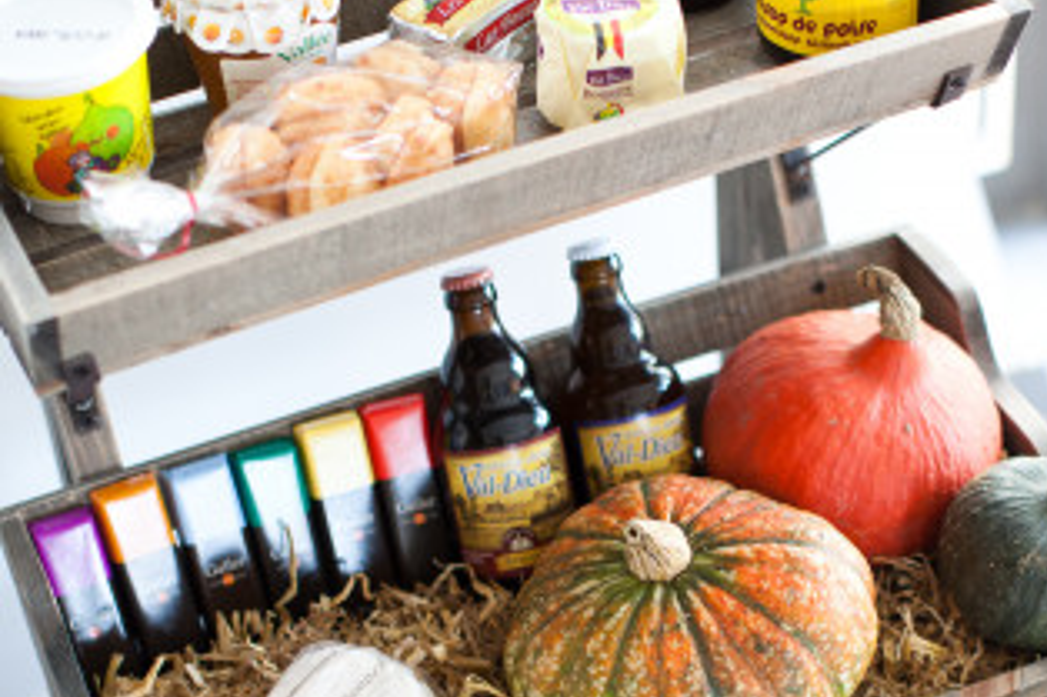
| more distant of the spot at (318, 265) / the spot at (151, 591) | spot at (151, 591) |
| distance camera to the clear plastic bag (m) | 1.35 |
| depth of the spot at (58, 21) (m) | 1.36 |
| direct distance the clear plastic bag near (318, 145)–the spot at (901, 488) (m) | 0.38 |
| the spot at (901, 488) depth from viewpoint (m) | 1.56 |
